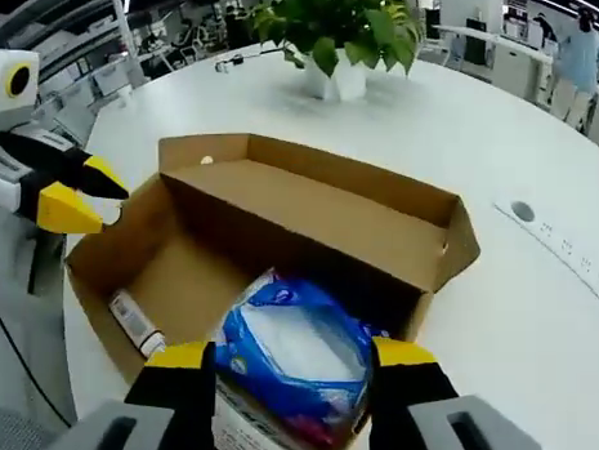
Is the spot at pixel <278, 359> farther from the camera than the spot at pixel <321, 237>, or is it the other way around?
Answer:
spot at pixel <321, 237>
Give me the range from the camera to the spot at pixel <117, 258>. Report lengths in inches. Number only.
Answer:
9.9
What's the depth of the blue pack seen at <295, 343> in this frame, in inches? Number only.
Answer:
6.6
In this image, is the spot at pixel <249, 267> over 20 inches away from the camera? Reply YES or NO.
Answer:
NO
